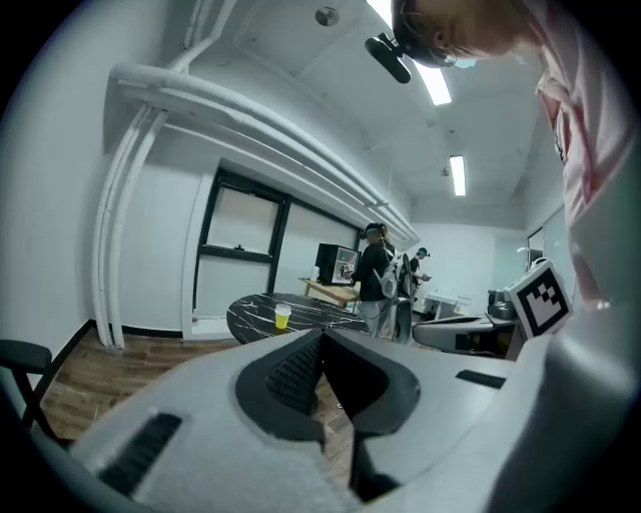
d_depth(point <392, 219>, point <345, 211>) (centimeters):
38
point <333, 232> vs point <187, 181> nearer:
point <187, 181>
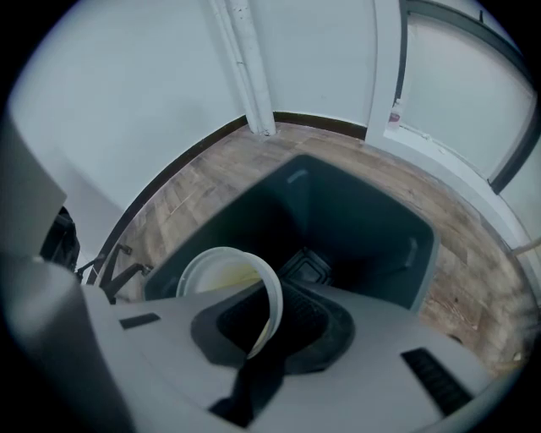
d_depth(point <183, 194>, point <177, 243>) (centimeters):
18
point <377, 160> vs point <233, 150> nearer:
point <377, 160>
